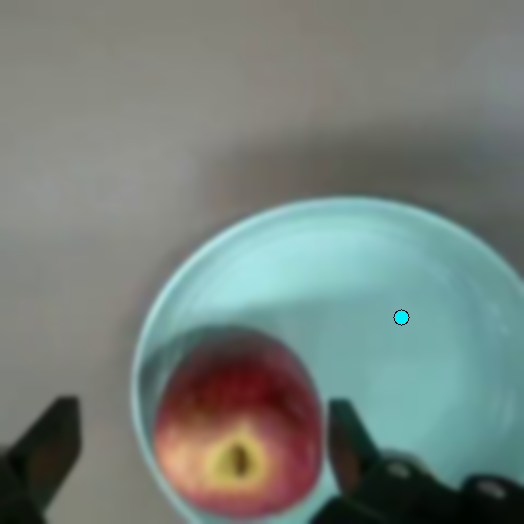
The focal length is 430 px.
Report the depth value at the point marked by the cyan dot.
Somewhere near 218 millimeters.

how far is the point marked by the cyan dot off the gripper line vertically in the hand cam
Looks like 17 millimeters up.

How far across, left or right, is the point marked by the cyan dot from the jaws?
Best guess: 96 millimeters to the right.

